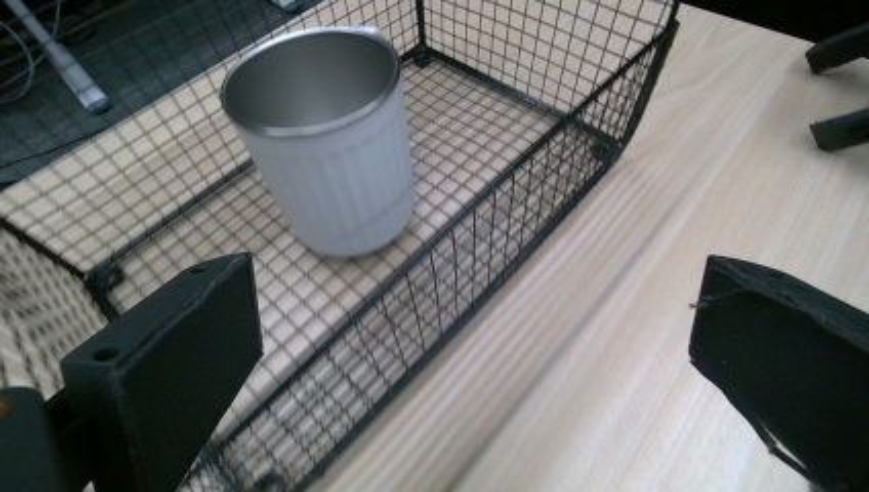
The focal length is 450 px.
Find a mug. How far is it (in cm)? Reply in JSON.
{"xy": [320, 144], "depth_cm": 19.4}
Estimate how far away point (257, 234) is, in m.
0.300
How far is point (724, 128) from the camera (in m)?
0.334
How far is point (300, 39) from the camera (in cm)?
23.7
